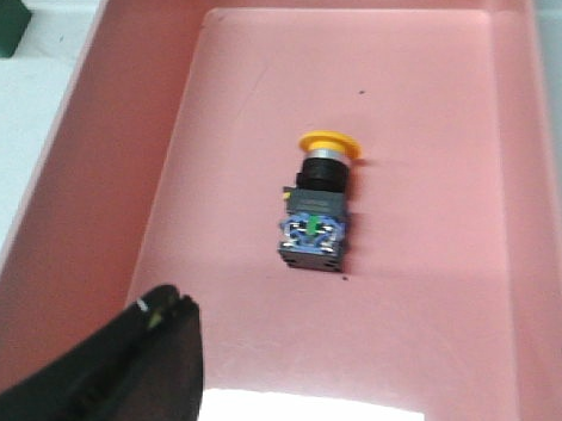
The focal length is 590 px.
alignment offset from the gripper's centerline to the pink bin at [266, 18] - left by 3.2 inches, up by 0.7 inches
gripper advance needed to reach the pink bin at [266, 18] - 14.1 inches
